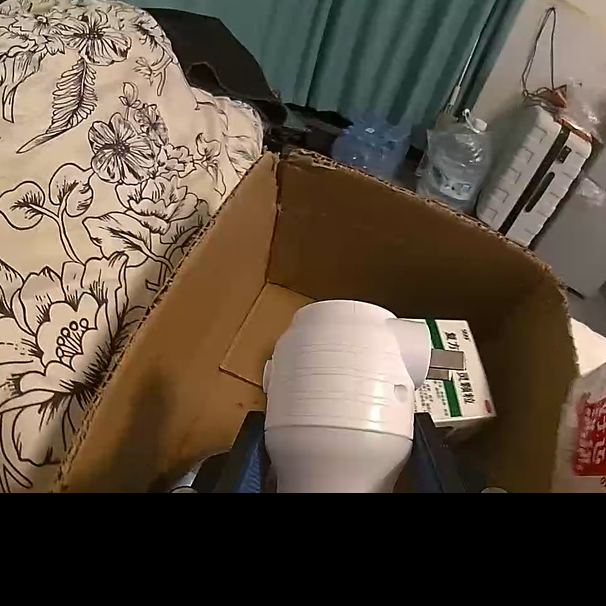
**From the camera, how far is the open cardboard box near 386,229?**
283 millimeters

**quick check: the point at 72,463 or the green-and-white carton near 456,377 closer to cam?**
the point at 72,463

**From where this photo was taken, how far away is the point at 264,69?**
1819 millimeters

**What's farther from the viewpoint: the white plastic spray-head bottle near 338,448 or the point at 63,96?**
the point at 63,96

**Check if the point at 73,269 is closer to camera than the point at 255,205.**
yes

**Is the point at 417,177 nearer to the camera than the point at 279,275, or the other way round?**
the point at 279,275

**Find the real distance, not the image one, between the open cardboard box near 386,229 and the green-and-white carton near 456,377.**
115 millimeters

